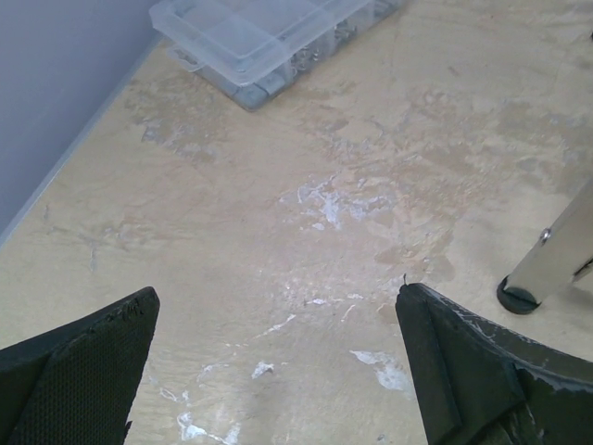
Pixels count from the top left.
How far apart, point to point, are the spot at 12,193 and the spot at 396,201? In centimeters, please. 30.2 cm
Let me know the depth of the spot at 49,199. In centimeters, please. 30.8 cm
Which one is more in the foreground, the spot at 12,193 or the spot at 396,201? the spot at 396,201
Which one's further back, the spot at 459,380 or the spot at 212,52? the spot at 212,52
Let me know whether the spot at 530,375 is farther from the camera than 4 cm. yep
